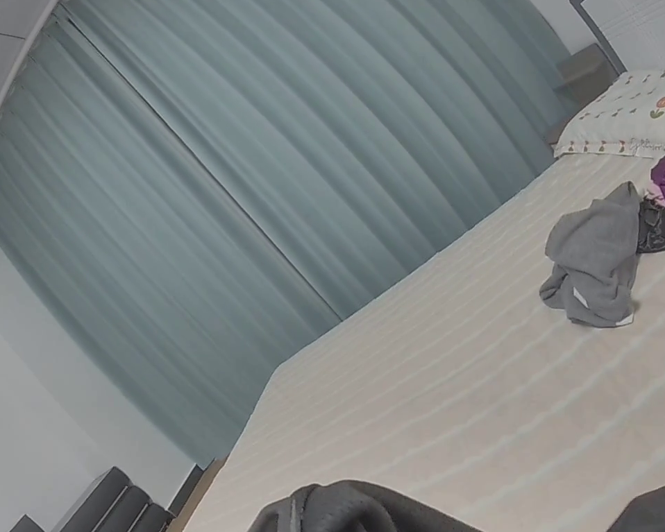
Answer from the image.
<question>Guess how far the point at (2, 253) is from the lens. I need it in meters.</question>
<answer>2.06 metres.</answer>
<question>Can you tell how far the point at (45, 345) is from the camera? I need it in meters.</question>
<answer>1.96 metres.</answer>
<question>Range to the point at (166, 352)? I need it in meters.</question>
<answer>2.10 metres.</answer>
